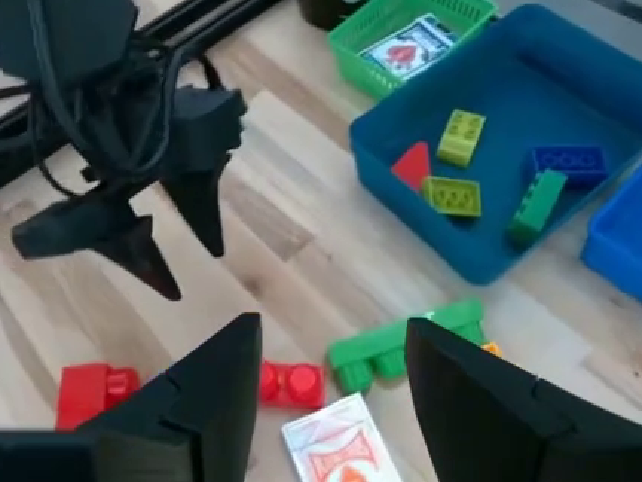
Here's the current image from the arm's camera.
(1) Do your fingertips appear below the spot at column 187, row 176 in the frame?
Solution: Yes.
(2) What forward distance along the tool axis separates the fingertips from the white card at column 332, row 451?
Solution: Close to 18.5 cm.
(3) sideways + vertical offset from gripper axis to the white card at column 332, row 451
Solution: Move 2.1 cm right and 20.6 cm down.
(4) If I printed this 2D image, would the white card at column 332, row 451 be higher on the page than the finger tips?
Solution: No.
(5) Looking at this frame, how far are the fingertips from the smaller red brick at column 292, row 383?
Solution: Looks like 26.4 cm.
